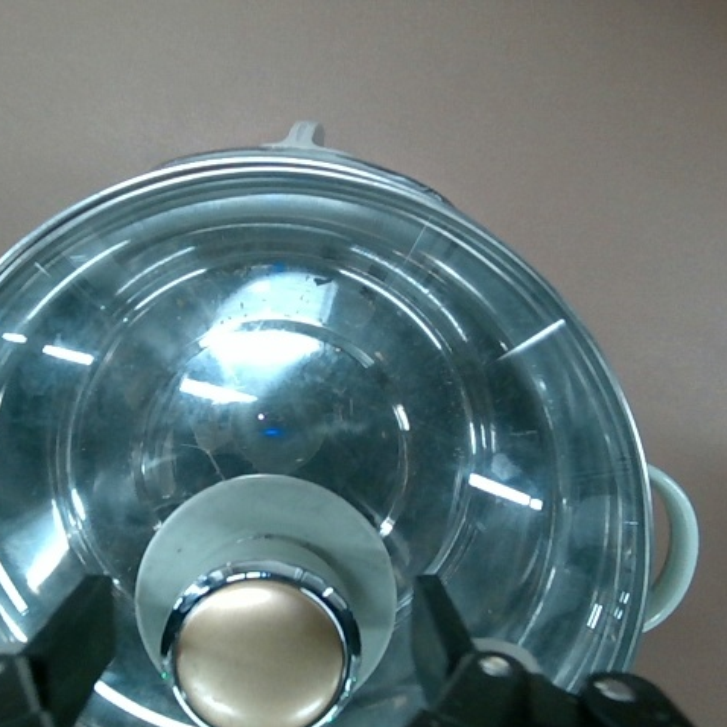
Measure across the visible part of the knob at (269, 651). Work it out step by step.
Actual span: about 4.0 cm
Endpoints: (169, 651), (347, 651)
Span in pixels = 347 - 169 = 178 px
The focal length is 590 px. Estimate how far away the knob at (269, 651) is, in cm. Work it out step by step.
Depth = focal length * actual span / span in pixels = 590 * 4.0 / 178 = 13.3 cm
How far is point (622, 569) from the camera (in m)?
0.197
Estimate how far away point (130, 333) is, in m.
0.212
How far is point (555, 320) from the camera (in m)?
0.189
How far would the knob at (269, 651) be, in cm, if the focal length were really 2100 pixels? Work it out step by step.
Depth = focal length * actual span / span in pixels = 2100 * 4.0 / 178 = 47.2 cm
